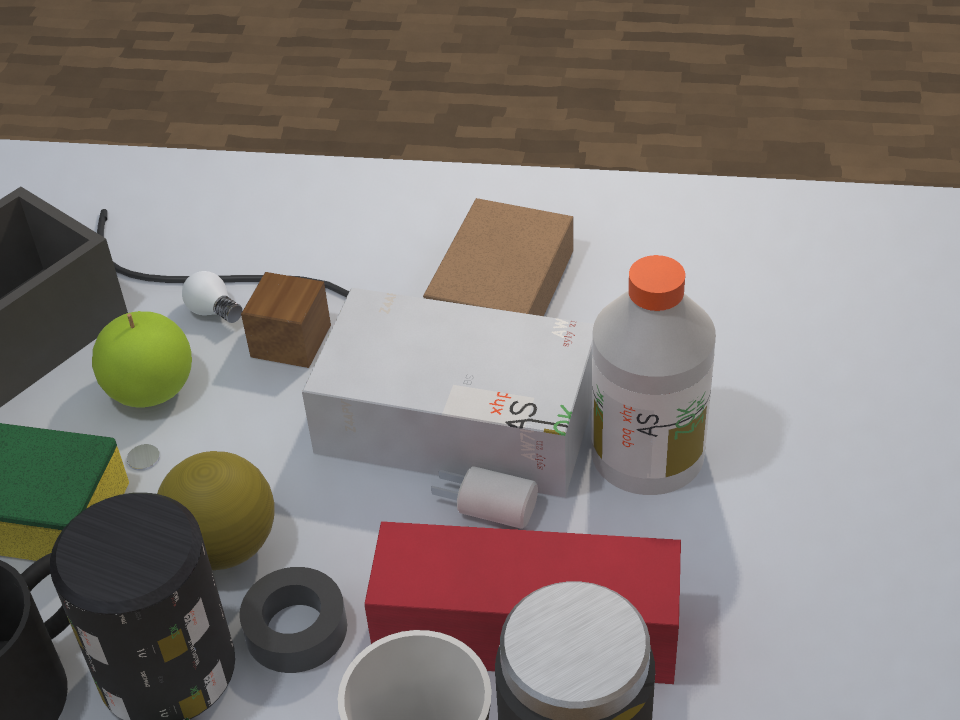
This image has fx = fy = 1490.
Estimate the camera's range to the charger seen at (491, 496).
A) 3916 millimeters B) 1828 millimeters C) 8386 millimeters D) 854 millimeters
D
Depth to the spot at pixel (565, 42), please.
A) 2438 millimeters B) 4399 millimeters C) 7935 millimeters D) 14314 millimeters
A
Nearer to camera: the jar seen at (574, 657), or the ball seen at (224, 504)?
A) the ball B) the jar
B
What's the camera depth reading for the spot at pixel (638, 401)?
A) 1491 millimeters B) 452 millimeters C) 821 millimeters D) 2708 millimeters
C
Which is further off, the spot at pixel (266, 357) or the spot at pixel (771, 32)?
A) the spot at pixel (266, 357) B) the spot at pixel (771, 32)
B
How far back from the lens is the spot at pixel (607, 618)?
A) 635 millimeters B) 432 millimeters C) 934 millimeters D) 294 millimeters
A
